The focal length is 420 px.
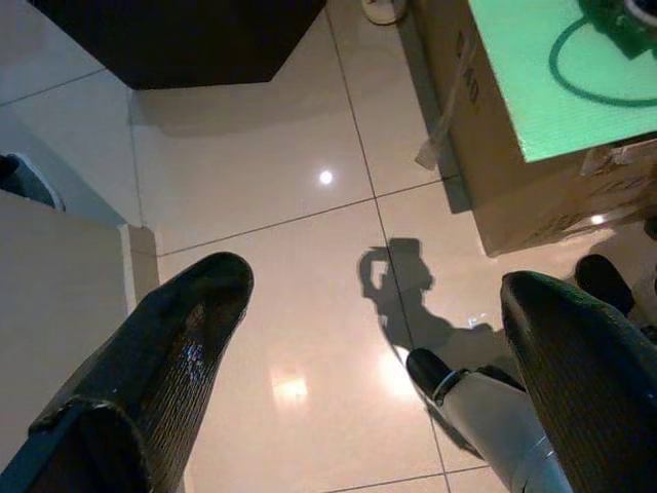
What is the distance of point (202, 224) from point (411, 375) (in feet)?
1.643

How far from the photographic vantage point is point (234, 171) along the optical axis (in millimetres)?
858

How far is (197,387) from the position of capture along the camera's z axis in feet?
0.249

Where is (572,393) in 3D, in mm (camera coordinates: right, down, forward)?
(42, 25, 73)

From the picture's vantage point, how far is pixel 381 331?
0.756 m

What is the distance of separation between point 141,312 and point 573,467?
0.265 feet

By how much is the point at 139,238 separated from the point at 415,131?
57.4 centimetres

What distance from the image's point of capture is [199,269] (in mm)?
89

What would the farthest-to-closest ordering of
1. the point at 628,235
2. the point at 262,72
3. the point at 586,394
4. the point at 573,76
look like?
the point at 262,72 > the point at 628,235 > the point at 573,76 > the point at 586,394

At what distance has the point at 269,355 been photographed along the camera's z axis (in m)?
0.782

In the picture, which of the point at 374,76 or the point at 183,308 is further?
the point at 374,76

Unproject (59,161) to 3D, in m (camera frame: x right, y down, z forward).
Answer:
(-0.614, -0.196, 0.927)

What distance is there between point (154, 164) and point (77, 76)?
1.009ft

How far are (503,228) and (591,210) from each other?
0.123 metres

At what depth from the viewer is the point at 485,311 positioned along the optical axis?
0.731 metres

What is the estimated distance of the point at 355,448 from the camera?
72.9cm

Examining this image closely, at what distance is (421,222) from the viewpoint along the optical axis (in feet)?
2.537

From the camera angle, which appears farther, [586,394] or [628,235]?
[628,235]

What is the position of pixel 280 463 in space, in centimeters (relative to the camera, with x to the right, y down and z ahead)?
(-9.2, 38.6, 74.6)

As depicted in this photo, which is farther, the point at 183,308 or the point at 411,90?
the point at 411,90

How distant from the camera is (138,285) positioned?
2.551ft

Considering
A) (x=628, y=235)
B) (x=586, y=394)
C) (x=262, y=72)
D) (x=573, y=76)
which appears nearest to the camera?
(x=586, y=394)

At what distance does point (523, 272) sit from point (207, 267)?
0.239ft
